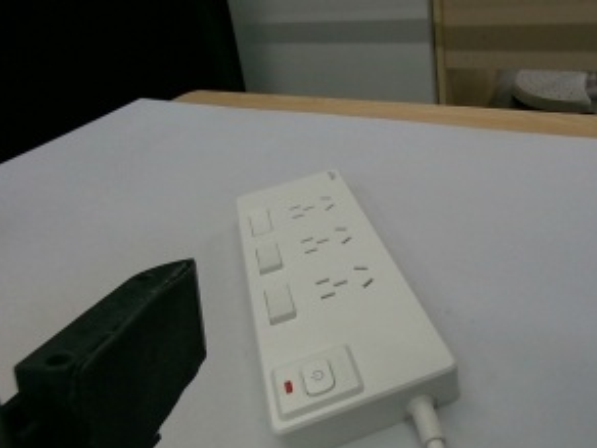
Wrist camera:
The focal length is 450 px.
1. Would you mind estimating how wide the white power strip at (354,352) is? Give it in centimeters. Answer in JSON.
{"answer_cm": 8.3}
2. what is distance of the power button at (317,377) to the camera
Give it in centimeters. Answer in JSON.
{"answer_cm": 19.9}
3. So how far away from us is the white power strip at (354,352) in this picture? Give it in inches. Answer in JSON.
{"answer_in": 8.3}
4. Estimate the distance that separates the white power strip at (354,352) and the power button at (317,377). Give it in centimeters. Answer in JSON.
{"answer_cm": 2.2}
